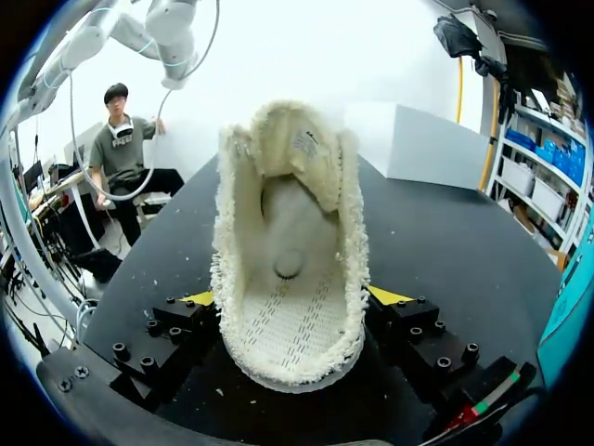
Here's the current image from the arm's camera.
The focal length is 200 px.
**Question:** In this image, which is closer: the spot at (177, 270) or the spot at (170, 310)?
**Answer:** spot at (170, 310)

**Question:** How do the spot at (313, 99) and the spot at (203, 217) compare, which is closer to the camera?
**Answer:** spot at (203, 217)

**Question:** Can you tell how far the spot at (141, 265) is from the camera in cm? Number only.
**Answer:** 14.0

